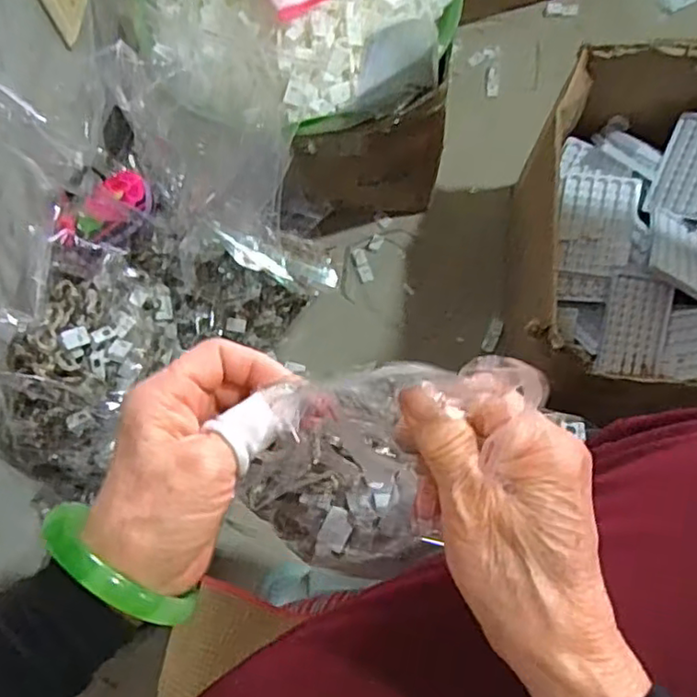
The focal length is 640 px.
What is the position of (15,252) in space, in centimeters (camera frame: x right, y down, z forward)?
(-35.0, -10.0, 66.6)

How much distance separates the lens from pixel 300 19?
0.733m

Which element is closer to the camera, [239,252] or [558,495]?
[558,495]

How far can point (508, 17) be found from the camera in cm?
119.9

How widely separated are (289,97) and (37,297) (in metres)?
0.357

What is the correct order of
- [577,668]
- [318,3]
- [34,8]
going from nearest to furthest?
[577,668] < [34,8] < [318,3]

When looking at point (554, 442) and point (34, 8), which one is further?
point (34, 8)

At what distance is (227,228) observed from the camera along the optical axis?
755 mm

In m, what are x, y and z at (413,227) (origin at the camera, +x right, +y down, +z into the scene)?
(0.103, -0.194, 1.074)

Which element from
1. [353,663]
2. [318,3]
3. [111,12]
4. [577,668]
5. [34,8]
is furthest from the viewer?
[111,12]

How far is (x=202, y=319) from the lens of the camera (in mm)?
845

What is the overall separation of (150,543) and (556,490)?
0.505ft

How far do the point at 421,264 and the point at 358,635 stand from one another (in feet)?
2.640

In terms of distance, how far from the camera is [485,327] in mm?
1026

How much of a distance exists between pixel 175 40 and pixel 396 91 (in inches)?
10.69

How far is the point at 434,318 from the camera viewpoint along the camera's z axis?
1034 mm

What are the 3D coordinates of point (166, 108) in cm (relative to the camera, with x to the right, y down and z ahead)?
(-20.3, -26.5, 72.9)

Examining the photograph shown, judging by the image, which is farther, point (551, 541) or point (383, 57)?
point (383, 57)

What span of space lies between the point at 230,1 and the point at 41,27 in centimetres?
21.7

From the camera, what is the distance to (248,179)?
0.749m

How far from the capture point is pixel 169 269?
80.4 cm

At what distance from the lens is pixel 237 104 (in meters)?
0.734

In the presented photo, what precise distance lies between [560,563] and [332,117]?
0.609 meters
